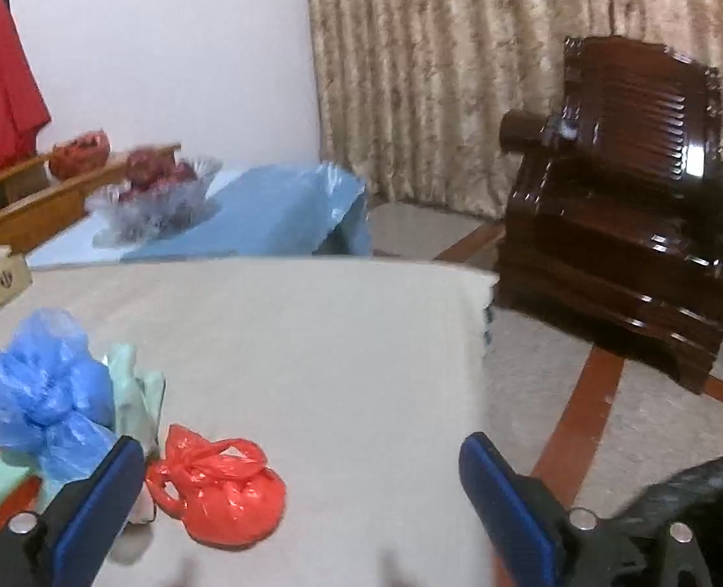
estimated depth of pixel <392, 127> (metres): 2.166
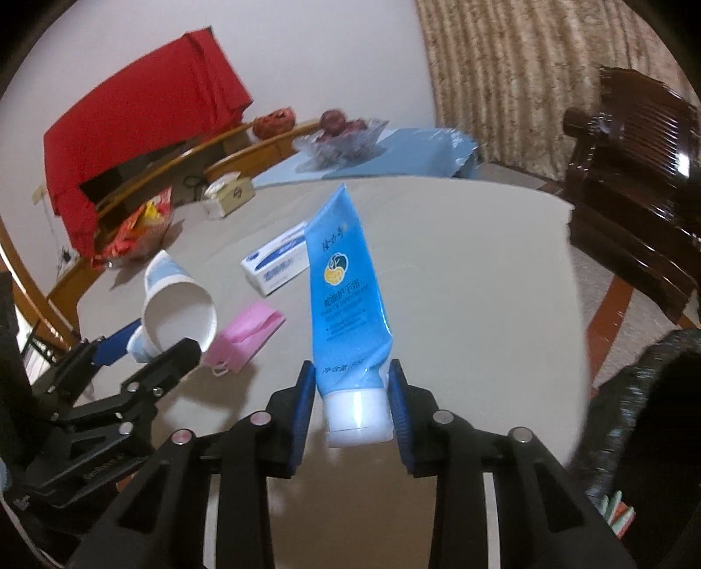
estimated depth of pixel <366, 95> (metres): 1.606
